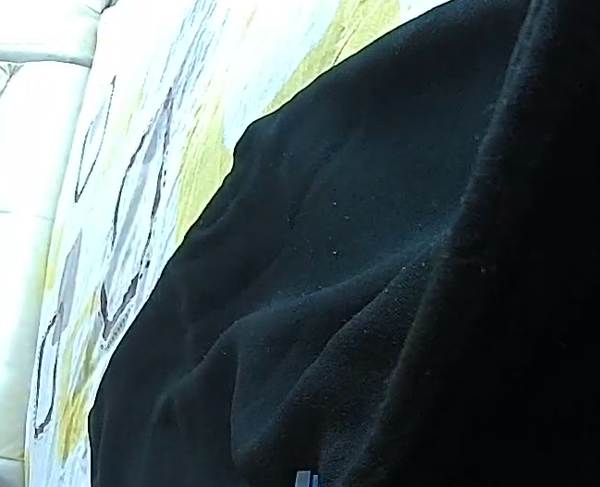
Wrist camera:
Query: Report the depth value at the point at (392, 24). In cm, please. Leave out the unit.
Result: 24
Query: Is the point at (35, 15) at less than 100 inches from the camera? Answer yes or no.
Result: yes
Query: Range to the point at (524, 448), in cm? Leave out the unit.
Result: 11
